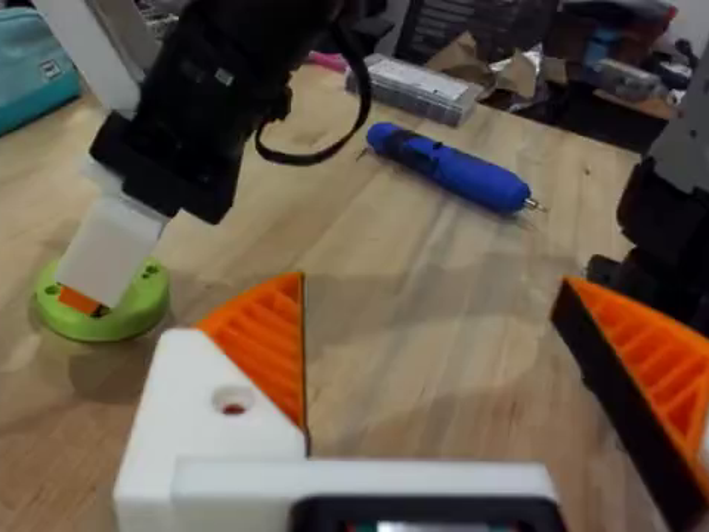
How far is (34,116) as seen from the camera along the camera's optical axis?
56.5 centimetres

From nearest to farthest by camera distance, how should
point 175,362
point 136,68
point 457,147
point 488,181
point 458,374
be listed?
point 175,362, point 136,68, point 458,374, point 488,181, point 457,147

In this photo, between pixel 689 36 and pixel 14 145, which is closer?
pixel 14 145

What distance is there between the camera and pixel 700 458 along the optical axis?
0.379ft

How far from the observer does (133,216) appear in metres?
0.250

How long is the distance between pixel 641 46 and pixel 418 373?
6.060 ft

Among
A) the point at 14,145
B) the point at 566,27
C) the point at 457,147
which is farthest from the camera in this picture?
the point at 566,27

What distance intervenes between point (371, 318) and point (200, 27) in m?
0.267

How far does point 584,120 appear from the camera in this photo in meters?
1.894

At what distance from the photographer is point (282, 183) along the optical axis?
57.5cm

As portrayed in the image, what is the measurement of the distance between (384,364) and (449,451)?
7.7 centimetres

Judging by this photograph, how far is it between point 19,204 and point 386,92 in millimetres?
555

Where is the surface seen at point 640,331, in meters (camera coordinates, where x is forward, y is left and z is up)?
(0.151, -0.076, -0.018)

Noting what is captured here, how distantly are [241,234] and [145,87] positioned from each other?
257mm

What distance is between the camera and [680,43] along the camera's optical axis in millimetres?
2003

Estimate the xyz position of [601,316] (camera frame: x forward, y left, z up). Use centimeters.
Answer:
(15.9, -6.9, -1.4)

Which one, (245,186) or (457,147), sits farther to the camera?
(457,147)

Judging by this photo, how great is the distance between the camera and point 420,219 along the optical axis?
0.579 meters

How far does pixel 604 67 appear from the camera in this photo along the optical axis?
1807 mm

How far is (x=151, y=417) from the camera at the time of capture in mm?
139

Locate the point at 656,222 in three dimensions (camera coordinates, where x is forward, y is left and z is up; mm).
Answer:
(403, -212, 31)

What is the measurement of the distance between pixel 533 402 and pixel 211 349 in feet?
0.991

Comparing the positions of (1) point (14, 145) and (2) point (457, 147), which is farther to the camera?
(2) point (457, 147)
